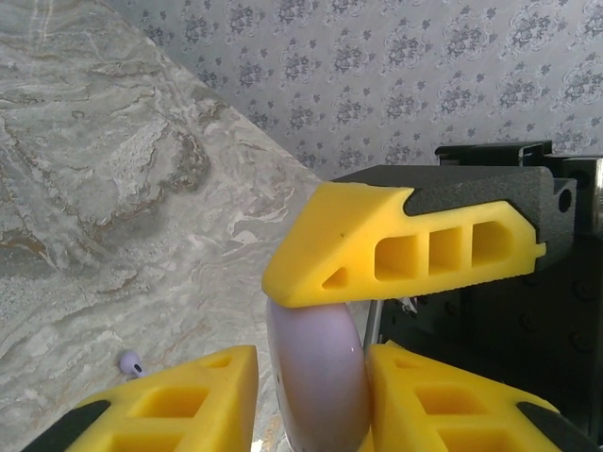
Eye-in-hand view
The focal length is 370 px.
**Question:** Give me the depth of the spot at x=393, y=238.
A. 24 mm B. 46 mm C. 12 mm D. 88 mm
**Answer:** D

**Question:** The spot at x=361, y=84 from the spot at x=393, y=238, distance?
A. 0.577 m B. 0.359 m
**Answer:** A

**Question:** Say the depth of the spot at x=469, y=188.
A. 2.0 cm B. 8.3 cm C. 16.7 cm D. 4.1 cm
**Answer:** B

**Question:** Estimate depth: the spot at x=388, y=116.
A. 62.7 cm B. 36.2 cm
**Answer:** A

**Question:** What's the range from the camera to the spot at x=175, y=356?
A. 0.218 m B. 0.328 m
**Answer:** B

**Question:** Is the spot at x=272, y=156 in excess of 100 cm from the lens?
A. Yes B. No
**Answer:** B

